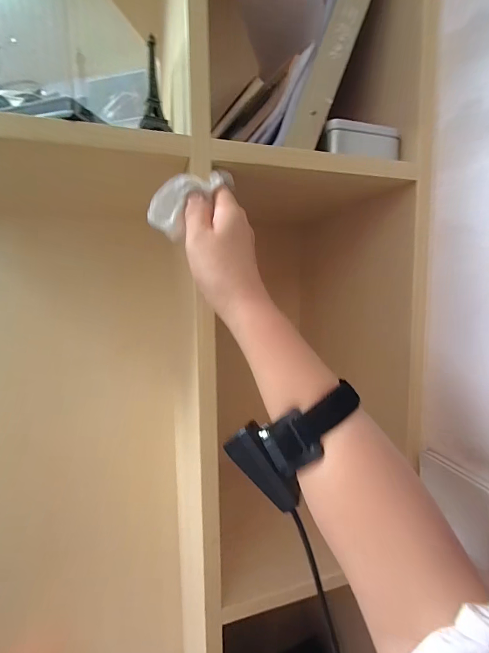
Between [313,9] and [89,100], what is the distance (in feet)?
0.951

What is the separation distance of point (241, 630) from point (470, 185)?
0.704 meters

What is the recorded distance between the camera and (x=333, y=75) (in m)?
0.360

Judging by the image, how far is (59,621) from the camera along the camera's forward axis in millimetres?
596

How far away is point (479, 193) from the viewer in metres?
0.324

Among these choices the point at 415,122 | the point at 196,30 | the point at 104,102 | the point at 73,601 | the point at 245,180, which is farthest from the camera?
the point at 73,601

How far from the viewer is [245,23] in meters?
0.492

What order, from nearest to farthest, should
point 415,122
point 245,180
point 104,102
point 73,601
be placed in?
point 415,122 < point 104,102 < point 245,180 < point 73,601

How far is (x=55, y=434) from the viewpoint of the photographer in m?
0.584

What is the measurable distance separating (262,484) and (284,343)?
116 millimetres

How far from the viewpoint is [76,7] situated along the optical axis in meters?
0.304

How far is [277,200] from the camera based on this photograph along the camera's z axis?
575mm

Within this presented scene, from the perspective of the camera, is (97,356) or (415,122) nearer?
(415,122)

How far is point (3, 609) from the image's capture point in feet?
1.831

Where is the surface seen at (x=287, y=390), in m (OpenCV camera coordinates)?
(0.030, 0.045, 0.231)

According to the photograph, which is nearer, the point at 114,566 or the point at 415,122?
the point at 415,122

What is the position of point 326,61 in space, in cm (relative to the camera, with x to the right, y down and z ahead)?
(9.0, -29.0, 36.1)

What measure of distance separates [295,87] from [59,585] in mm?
871

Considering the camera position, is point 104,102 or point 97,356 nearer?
point 104,102

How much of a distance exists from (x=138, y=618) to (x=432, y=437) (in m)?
0.654

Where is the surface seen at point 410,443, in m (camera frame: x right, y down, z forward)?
(0.200, 0.141, 0.397)

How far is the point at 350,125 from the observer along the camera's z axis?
1.191 ft

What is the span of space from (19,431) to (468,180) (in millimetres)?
723
